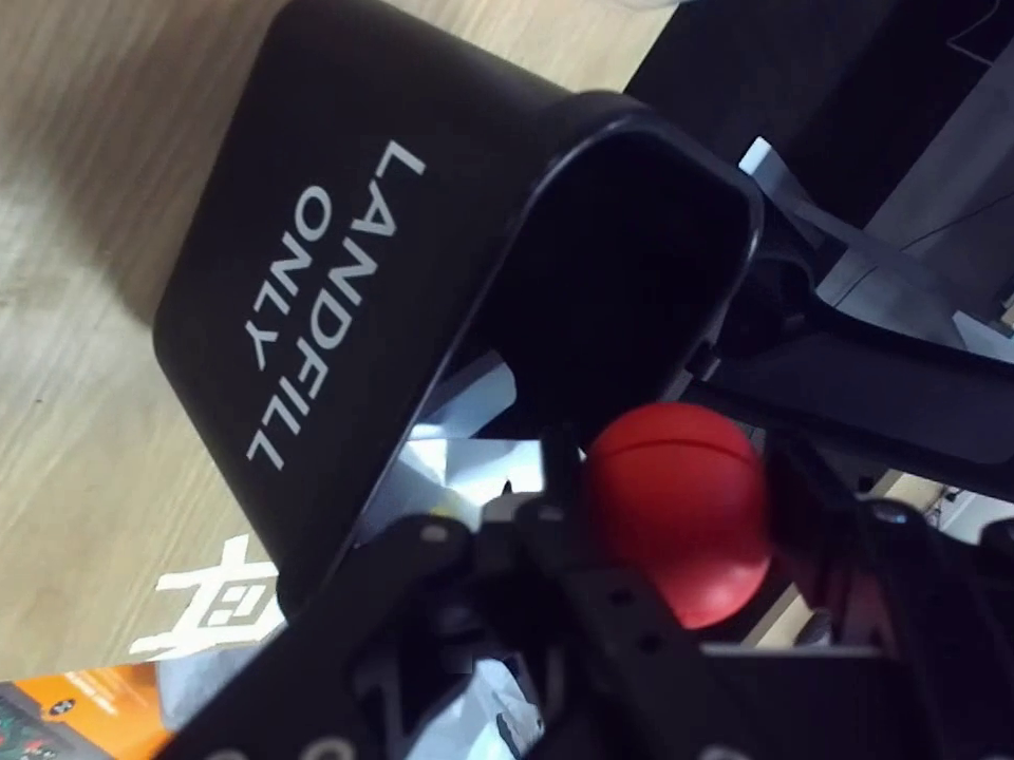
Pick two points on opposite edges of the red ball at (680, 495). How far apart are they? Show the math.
Actual size ≈ 4.2 cm
Edges: (611, 425), (762, 578)
Size in the image = √((762 − 611)² + (578 − 425)²) = 215 px
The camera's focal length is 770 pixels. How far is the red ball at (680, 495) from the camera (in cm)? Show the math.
Distance = focal length × actual size / size in the image = 770 × 4.2 / 215 = 15.0 cm
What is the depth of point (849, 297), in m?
2.423
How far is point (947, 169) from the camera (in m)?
2.474
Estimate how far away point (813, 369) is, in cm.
114.8
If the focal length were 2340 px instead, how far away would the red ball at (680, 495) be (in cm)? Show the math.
Distance = focal length × actual size / size in the image = 2340 × 4.2 / 215 = 45.7 cm
